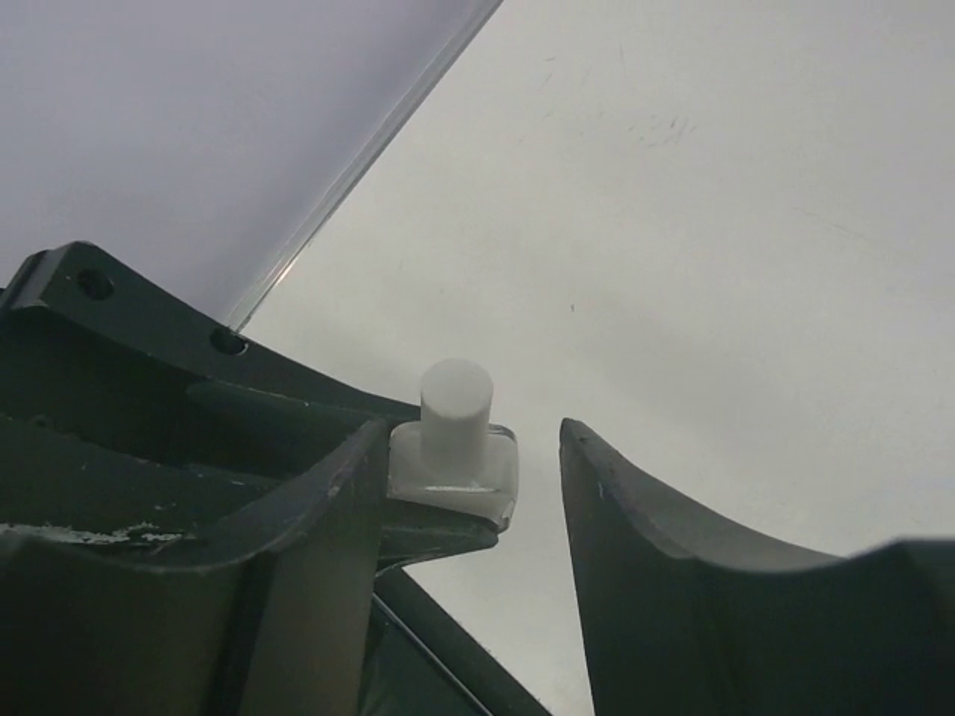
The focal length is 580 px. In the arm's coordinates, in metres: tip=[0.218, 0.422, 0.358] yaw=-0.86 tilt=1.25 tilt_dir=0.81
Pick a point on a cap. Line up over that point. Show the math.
Cap: at (455, 400)
Spot straight below the gripper: (473, 434)
Gap right in the picture ≈ 0.005 m, after correcting for the viewing angle (in raw pixels, the point is left of the landing spot)
Gap up in the picture ≈ 0.001 m
Picture right, in the arm's axes = (cos(yaw), sin(yaw)) = (cos(-0.86), sin(-0.86)) = (0.652, -0.758)
Picture up, in the arm's axes = (-sin(yaw), cos(yaw)) = (0.758, 0.652)
Move = gap right · picture right + gap up · picture up = 0.005 · (0.652, -0.758) + 0.001 · (0.758, 0.652) = (0.004, -0.003) m
New position = tip + move = (0.218, 0.422) + (0.004, -0.003) = (0.222, 0.419) m
Distance to move = √(0.004² + (-0.003)²) = 0.005 m
Lined up to begin with (within 0.02 m)? 0.005 < 0.02, so yes
